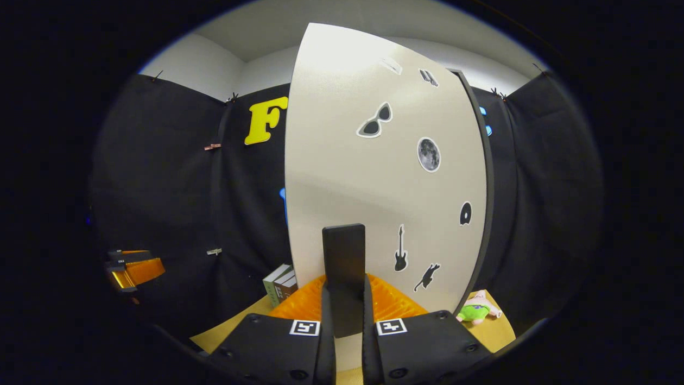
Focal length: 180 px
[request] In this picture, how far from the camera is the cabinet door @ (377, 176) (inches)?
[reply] It's 5.7 inches away.
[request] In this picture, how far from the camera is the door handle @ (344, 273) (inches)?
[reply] It's 4.4 inches away.
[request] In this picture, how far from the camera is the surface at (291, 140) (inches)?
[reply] It's 5.0 inches away.
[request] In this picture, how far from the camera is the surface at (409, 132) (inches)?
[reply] It's 6.0 inches away.
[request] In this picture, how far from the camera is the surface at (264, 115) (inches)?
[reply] It's 34.6 inches away.
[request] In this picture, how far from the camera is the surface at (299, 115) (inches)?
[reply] It's 5.0 inches away.
